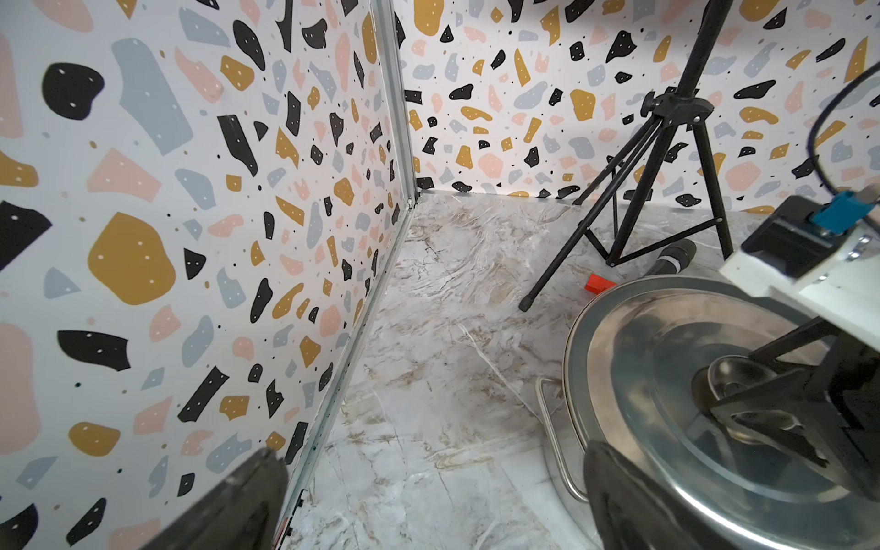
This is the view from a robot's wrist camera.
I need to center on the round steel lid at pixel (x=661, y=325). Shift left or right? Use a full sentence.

With the gripper as reference, the round steel lid at pixel (x=661, y=325) sits to the right.

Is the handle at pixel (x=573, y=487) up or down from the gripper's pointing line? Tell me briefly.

You'd move down.

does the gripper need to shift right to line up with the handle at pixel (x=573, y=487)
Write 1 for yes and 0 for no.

1

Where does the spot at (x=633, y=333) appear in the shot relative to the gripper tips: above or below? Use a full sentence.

In the shot, the spot at (x=633, y=333) is above the gripper tips.

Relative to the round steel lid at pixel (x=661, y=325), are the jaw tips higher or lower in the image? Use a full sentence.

The jaw tips are lower in the image.

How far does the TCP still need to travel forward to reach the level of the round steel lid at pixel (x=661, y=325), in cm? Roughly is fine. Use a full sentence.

In the gripper's forward direction, the gap from the tips to the round steel lid at pixel (x=661, y=325) measures 18 centimetres.

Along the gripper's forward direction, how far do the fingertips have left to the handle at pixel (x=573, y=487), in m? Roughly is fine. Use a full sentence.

In the gripper's forward direction, the gap from the tips to the handle at pixel (x=573, y=487) measures 0.08 metres.

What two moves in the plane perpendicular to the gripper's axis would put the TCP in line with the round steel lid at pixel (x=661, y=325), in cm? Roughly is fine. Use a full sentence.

The gripper should go 21 centimetres to the right and 7 centimetres down.

